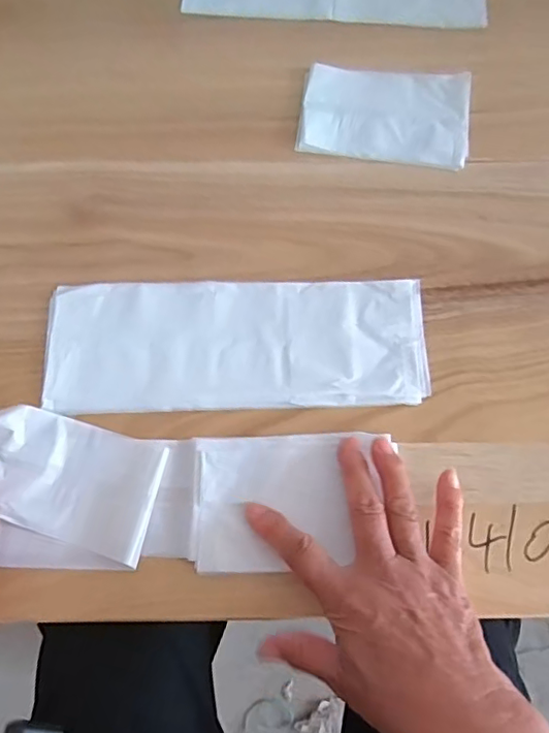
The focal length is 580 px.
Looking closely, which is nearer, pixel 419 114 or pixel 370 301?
pixel 370 301

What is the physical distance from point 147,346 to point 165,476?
3.59 inches

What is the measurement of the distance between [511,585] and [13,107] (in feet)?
1.622

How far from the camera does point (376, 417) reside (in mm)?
384

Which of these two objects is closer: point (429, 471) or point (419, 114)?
point (429, 471)

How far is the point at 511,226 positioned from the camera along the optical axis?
432mm

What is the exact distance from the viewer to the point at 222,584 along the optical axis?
0.343 metres

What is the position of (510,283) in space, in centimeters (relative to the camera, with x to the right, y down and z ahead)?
(16.5, -5.8, 41.7)

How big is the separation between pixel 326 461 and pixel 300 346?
3.19 inches

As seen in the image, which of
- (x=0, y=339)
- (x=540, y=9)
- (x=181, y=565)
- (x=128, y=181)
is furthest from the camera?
(x=540, y=9)

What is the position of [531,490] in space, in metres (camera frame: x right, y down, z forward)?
(0.161, 0.078, 0.367)

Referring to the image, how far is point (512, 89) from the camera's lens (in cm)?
46.8

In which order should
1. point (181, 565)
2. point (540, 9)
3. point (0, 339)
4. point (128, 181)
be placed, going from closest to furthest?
point (181, 565) → point (0, 339) → point (128, 181) → point (540, 9)

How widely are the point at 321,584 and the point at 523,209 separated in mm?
307

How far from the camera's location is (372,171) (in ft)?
1.475

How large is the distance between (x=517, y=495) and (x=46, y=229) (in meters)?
0.372

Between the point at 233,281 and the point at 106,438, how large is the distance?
141mm

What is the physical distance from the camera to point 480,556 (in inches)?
13.97

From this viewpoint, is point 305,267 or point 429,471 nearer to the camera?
point 429,471

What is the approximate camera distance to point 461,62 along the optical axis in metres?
0.478

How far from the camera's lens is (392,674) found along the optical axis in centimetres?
27.7

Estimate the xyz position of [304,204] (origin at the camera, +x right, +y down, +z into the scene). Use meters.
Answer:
(0.022, -0.119, 0.436)

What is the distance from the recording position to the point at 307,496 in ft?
1.161
